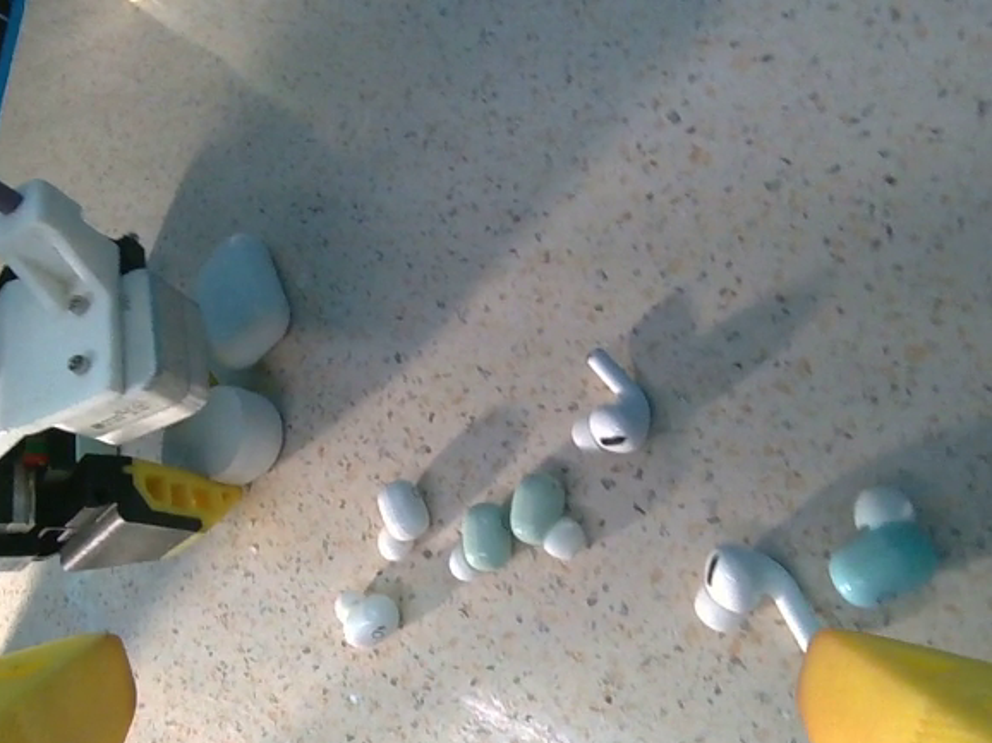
(1) Which sits closer to the frame's left border: the teal bud at pixel 884,563 or the earbuds at pixel 495,532?
1) the earbuds
2) the teal bud
Solution: 1
(2) If the white stemmed bud at pixel 615,412 were packed so it is in the same image column as the teal bud at pixel 884,563, would that mean pushing it right?
1) yes
2) no
Solution: 1
